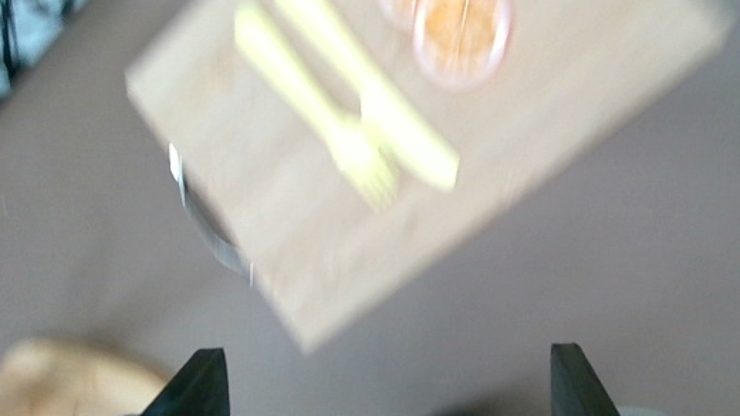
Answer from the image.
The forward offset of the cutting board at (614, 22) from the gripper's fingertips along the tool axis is 0.16 metres.
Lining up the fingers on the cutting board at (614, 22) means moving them 0.12 metres to the right and 0.12 metres up.
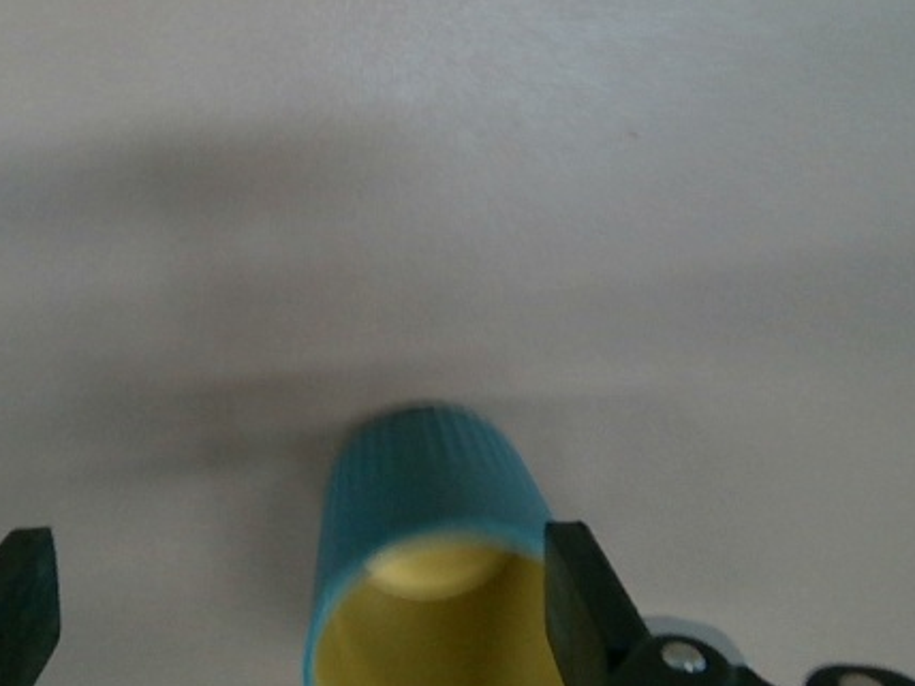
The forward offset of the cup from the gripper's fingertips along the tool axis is 0.10 metres.
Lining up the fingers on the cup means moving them 0.04 metres to the right and 0.09 metres down.
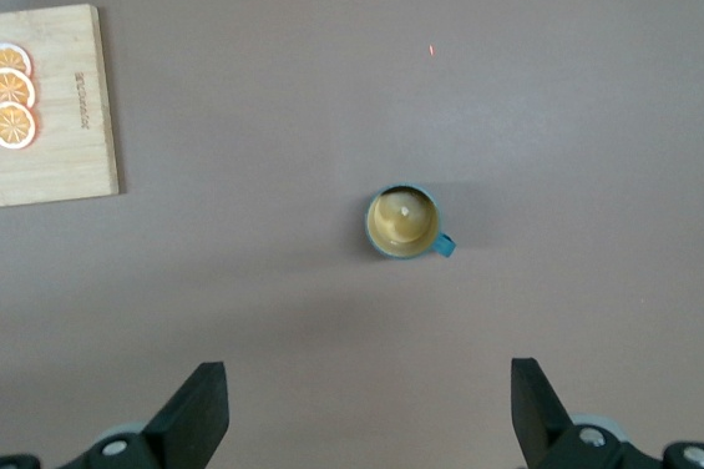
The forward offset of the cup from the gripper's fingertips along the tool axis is 0.44 metres.
